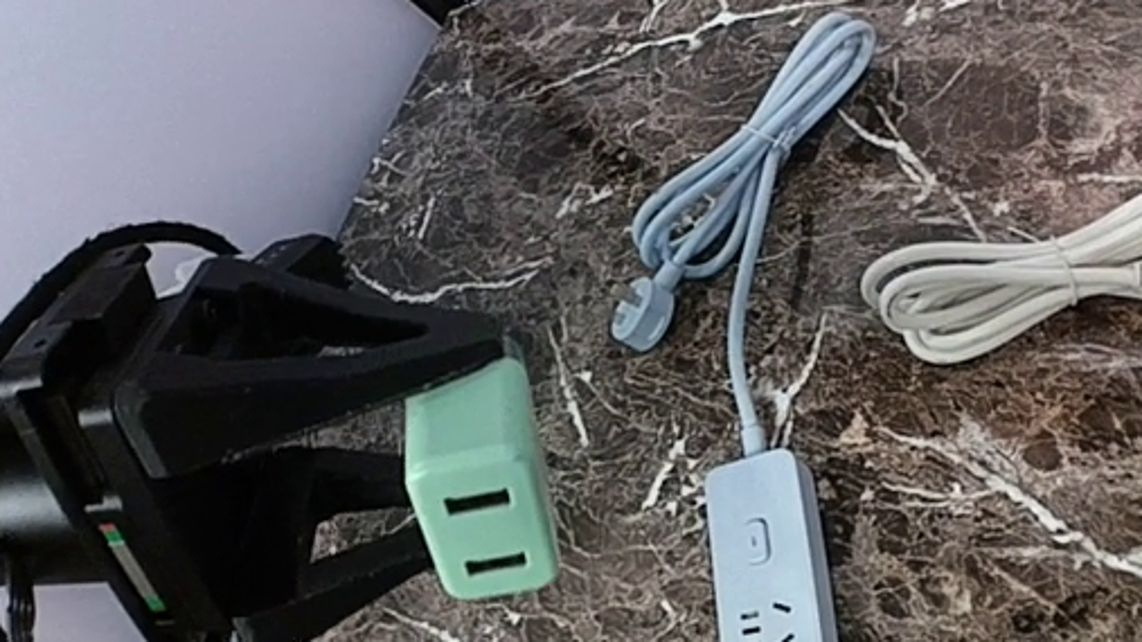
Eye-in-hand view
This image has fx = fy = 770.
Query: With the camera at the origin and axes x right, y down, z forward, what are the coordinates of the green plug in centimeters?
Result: (-1.6, 2.8, 14.8)
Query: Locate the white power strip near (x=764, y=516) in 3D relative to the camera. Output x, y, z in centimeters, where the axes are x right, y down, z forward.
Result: (8.4, 6.9, 30.7)
